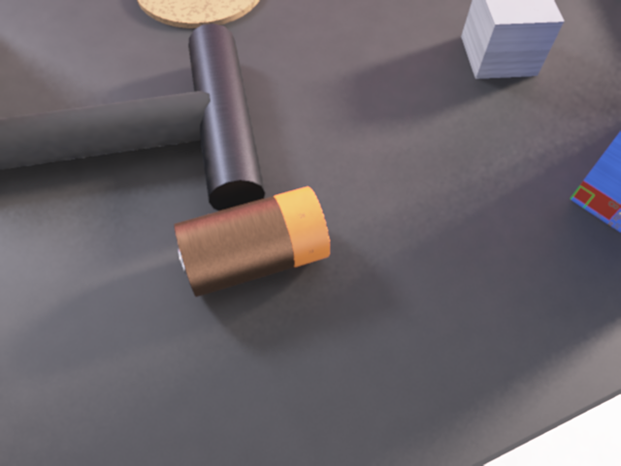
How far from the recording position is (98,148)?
10.41 inches

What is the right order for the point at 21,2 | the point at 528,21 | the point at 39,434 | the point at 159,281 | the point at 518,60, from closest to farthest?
1. the point at 39,434
2. the point at 159,281
3. the point at 528,21
4. the point at 518,60
5. the point at 21,2

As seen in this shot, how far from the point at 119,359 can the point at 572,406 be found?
187 millimetres

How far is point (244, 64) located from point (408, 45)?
102mm

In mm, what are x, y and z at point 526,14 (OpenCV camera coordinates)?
(116, -117, 286)

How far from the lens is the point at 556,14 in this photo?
28.6 centimetres

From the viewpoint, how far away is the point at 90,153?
268 millimetres

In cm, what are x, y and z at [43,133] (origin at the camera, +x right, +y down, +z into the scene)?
(-12.9, -4.8, 25.6)

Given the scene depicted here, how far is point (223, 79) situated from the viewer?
273 millimetres

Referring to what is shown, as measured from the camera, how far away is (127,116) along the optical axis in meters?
0.261

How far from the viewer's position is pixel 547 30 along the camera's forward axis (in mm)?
287

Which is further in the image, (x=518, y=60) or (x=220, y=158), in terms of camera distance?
(x=518, y=60)

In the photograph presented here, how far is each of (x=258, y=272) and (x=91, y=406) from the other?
8.5 centimetres

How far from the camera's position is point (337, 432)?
0.209 metres

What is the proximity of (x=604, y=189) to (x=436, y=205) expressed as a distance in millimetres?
77

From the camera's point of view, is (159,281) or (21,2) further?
(21,2)

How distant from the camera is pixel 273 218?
0.727 feet
